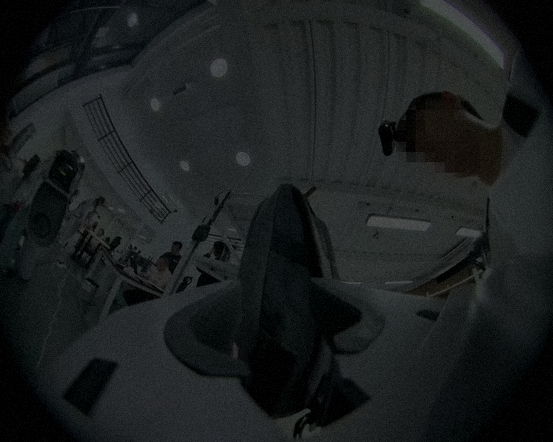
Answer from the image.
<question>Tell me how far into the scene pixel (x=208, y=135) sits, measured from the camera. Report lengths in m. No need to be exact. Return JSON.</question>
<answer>{"answer_m": 1.4}</answer>
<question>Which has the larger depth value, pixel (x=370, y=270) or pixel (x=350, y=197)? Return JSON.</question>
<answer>{"answer": "pixel (x=370, y=270)"}</answer>
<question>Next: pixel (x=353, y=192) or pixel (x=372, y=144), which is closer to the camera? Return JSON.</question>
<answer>{"answer": "pixel (x=372, y=144)"}</answer>
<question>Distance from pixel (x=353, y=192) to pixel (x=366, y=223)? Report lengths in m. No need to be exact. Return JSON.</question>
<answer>{"answer_m": 0.5}</answer>
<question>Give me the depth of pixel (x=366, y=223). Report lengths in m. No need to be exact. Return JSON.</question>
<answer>{"answer_m": 1.5}</answer>
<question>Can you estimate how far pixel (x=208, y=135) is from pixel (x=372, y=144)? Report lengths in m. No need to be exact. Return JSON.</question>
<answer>{"answer_m": 2.0}</answer>
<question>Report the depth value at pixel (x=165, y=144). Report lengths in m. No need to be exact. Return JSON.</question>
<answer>{"answer_m": 1.6}</answer>
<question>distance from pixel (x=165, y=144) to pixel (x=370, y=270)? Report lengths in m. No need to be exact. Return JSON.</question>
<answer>{"answer_m": 5.1}</answer>
